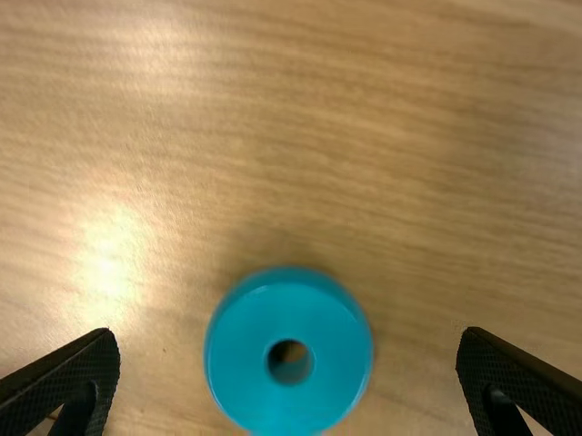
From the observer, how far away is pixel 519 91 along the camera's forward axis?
13.7cm

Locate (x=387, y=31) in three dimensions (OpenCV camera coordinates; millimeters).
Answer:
(40, -73, 135)

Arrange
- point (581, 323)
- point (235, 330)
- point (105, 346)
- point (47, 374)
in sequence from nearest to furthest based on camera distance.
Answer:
point (47, 374) < point (105, 346) < point (235, 330) < point (581, 323)

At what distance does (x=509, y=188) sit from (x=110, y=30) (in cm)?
16.7

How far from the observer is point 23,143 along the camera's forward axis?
13.6 centimetres

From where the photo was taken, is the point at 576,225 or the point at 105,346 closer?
the point at 105,346

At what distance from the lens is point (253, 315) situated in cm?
12.1

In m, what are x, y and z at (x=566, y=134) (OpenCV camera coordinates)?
(0.111, -0.034, 0.138)

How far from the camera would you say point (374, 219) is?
0.139 m

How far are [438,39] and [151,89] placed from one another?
0.113 m

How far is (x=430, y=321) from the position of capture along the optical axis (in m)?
0.141

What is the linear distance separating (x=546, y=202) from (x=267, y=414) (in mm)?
135

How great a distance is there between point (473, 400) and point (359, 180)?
0.081 metres

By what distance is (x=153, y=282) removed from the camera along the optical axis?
139mm

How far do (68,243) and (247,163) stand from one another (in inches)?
3.05

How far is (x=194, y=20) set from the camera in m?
0.134

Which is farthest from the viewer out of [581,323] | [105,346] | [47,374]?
[581,323]

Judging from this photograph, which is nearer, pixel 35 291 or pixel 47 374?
pixel 47 374

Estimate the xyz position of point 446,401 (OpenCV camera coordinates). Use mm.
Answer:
(66, 75, 143)

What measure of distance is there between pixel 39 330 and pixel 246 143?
0.112 meters

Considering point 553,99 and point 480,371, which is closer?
point 480,371

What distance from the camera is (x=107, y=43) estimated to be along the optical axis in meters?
0.134

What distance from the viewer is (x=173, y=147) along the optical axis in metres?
0.136
